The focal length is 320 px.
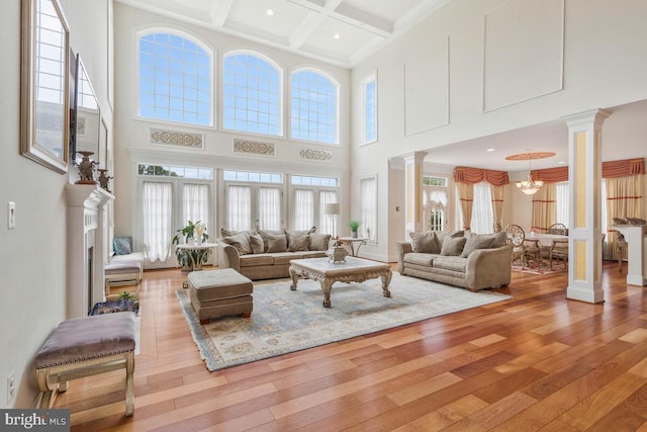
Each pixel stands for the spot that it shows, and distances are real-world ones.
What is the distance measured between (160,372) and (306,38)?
7573 mm

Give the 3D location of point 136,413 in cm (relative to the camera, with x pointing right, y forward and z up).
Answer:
(-110, 187, -116)

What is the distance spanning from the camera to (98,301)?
10.8 ft

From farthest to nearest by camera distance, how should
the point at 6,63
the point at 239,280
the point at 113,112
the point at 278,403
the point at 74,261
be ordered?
the point at 113,112
the point at 239,280
the point at 74,261
the point at 278,403
the point at 6,63

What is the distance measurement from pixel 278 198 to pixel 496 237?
193 inches

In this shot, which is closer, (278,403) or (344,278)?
(278,403)

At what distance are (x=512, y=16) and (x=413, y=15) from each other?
7.47 ft

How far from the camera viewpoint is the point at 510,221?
10641mm

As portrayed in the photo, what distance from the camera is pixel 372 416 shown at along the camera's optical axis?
73.0 inches

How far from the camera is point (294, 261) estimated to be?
4.86 m

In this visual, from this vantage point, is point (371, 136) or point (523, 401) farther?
point (371, 136)

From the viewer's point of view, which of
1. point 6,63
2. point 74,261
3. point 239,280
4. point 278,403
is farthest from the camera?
point 239,280

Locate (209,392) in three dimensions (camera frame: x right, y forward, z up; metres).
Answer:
(-0.75, 2.10, -1.17)

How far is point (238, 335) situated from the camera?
10.0ft

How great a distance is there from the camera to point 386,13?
6.99m

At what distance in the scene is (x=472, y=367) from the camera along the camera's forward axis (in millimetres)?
2426

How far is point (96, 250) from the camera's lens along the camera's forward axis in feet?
11.1

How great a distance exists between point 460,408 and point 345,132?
7.91m

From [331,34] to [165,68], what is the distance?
389 cm

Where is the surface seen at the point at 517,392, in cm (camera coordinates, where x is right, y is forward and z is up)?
(128, 210, -117)

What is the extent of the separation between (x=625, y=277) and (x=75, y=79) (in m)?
8.76

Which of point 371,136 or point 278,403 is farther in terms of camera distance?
point 371,136

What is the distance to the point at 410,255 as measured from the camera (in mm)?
5859
